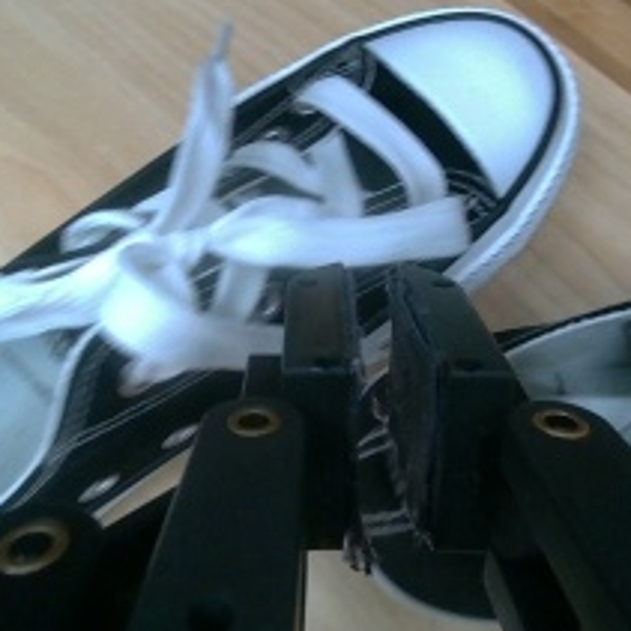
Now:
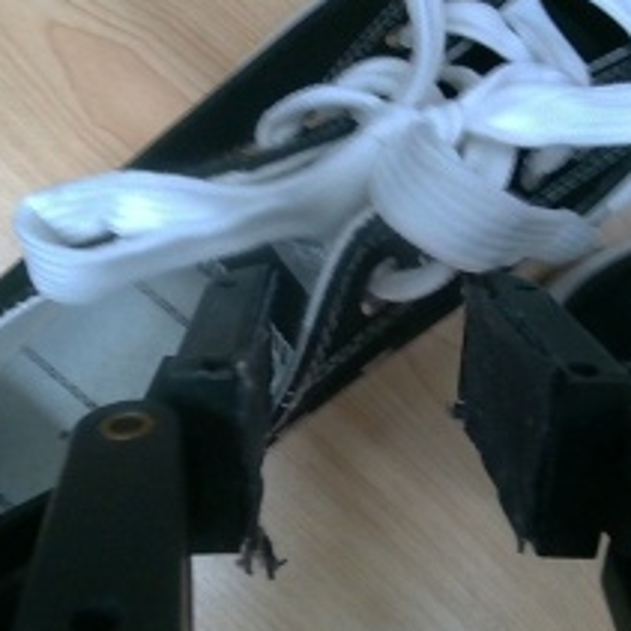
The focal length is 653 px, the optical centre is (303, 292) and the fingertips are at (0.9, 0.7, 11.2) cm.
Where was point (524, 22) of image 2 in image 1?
[323, 159]
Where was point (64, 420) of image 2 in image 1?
out of view
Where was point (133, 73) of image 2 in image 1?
[47, 194]
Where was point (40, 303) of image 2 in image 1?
out of view
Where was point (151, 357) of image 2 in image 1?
[21, 432]
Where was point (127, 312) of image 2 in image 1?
[3, 390]
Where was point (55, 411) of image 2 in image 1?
out of view
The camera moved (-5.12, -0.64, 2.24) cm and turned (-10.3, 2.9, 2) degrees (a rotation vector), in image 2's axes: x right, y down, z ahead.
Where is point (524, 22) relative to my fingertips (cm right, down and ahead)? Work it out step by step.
In image 1: (323, 159)
Lens distortion: small
With the camera's turn undone = (323, 159) rotated by (10.3, -2.9, -2) degrees = (283, 31)
Disparity in x = 283 − 524 = -241 px
Pixels from centre = 283 − 303 = -20 px
Depth = (focal length × move right − pixels from centre × move ahead) / disparity = (653 × (-5.12) − (-20) × 2.24) / (-241) = (-3343.36 − (-44.8)) / (-241) = -3298.56 / (-241) = 13.7 cm
Right of the camera = (x − centre x) × depth / focal length = (524 − 303) × 13.7 / 653 = 4.6 cm
Down from the camera = (y − centre y) × depth / focal length = (22 − 292) × 13.7 / 653 = -5.7 cm
From the fingertips = (right, down, depth) − fingertips = (4.6, -5.7, 13.7) − (0.9, 0.7, 11.2) = (3.7, -6.4, 2.5) cm
Is that point where the fingertips would close? no
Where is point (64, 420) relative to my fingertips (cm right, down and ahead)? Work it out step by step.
In image 1: out of view, so can't triangulate
Estimated depth ≈ 16.4 cm
Right of the camera = (x − centre x) × depth / focal length = (64 − 303) × 16.4 / 653 = -6.0 cm
Down from the camera = (y − centre y) × depth / focal length = (420 − 292) × 16.4 / 653 = 3.2 cm
From the fingertips = (right, down, depth) − fingertips = (-6.0, 3.2, 16.4) − (0.9, 0.7, 11.2) = (-6.9, 2.5, 5.2) cm
Is that point where the fingertips would close? no
